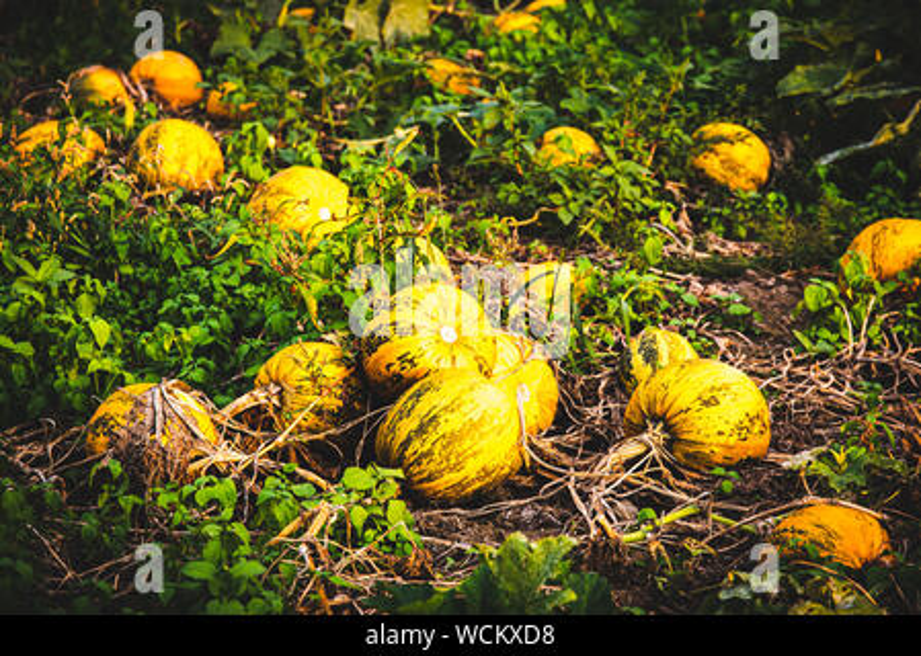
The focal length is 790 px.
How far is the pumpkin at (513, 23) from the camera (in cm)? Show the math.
Endpoints: (493, 24), (539, 19)
Physical size ~ 38.3 cm
Apparent size = sqrt((539 - 493)**2 + (24 - 19)**2) = 46 px
Depth = focal length * physical size / apparent size = 790 * 38.3 / 46 = 657.8 cm
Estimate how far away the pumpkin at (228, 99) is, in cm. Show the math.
Endpoints: (205, 103), (257, 103)
Physical size ~ 37.6 cm
Apparent size = 257 - 205 = 52 px
Depth = focal length * physical size / apparent size = 790 * 37.6 / 52 = 571.2 cm
